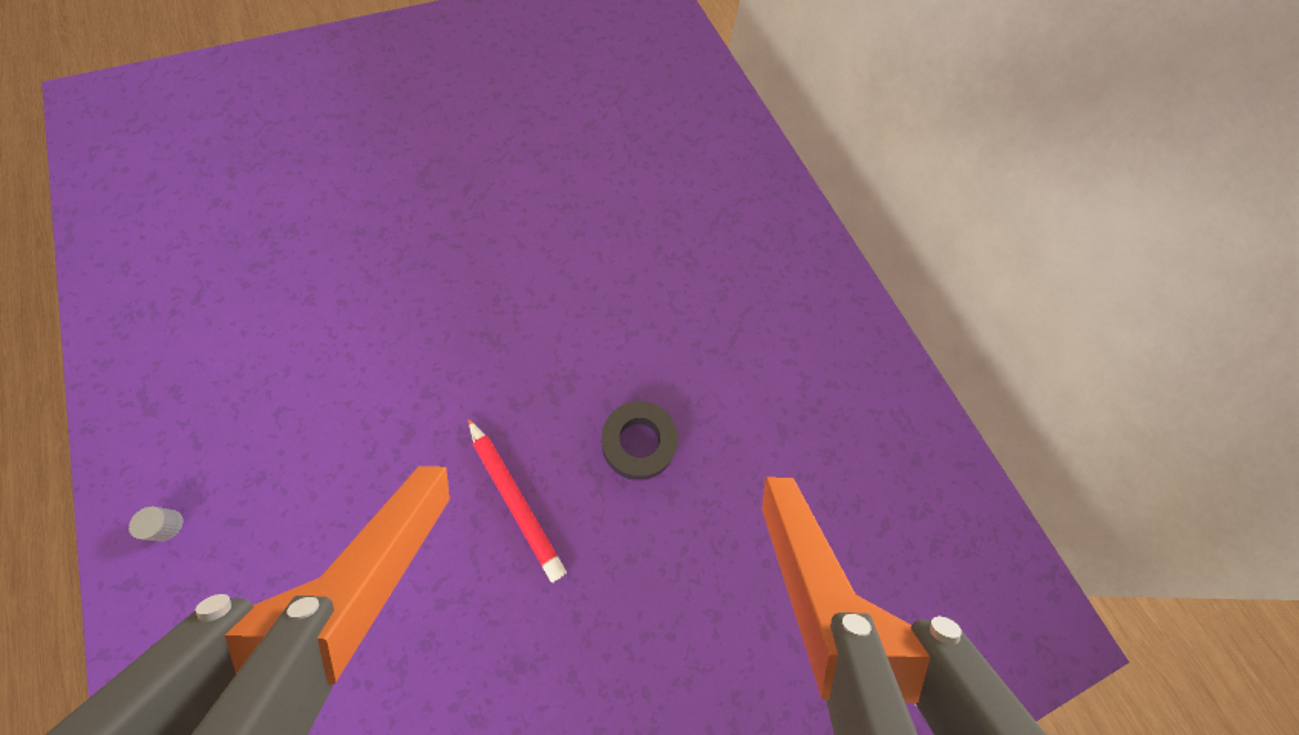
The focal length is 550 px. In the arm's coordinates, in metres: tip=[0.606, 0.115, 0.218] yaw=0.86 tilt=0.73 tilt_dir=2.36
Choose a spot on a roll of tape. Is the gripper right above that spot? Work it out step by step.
Roll of tape: pixel (647, 418)
Going straight down, the gripper lands at: (605, 552)
Gap right in the image ≈ 0.027 m
Gap up in the image ≈ 0.100 m
Image right, in the arm's axes = (cos(yaw), sin(yaw)) = (cos(0.86), sin(0.86)) = (0.652, 0.758)
Image up, in the arm's axes = (-sin(yaw), cos(yaw)) = (-0.758, 0.652)
Move = gap right * image right + gap up * image up = 0.027 * (0.652, 0.758) + 0.100 * (-0.758, 0.652) = (-0.058, 0.086) m
New position = tip + move = (0.606, 0.115) + (-0.058, 0.086) = (0.548, 0.201) m
Length of the move = sqrt((-0.058)^2 + 0.086^2) = 0.104 m
Lined up (within 0.02 m)? 0.104 >= 0.02, so no
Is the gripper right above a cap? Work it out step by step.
Cap: pixel (155, 524)
Going straight down, the gripper lands at: (605, 552)
Gap right in the image ≈ -0.309 m
Gap up in the image ≈ 0.008 m
Image right, in the arm's axes = (cos(yaw), sin(yaw)) = (cos(0.86), sin(0.86)) = (0.652, 0.758)
Image up, in the arm's axes = (-sin(yaw), cos(yaw)) = (-0.758, 0.652)
Move = gap right * image right + gap up * image up = -0.309 * (0.652, 0.758) + 0.008 * (-0.758, 0.652) = (-0.208, -0.229) m
New position = tip + move = (0.606, 0.115) + (-0.208, -0.229) = (0.398, -0.114) m
Length of the move = sqrt((-0.208)^2 + (-0.229)^2) = 0.309 m
Lined up (within 0.02 m)? 0.309 >= 0.02, so no
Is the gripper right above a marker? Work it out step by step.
Marker: pixel (516, 504)
Going straight down, the gripper lands at: (605, 552)
Gap right in the image ≈ -0.067 m
Gap up in the image ≈ 0.032 m
Image right, in the arm's axes = (cos(yaw), sin(yaw)) = (cos(0.86), sin(0.86)) = (0.652, 0.758)
Image up, in the arm's axes = (-sin(yaw), cos(yaw)) = (-0.758, 0.652)
Move = gap right * image right + gap up * image up = -0.067 * (0.652, 0.758) + 0.032 * (-0.758, 0.652) = (-0.068, -0.030) m
New position = tip + move = (0.606, 0.115) + (-0.068, -0.030) = (0.538, 0.085) m
Length of the move = sqrt((-0.068)^2 + (-0.030)^2) = 0.074 m
Lined up (within 0.02 m)? 0.074 >= 0.02, so no
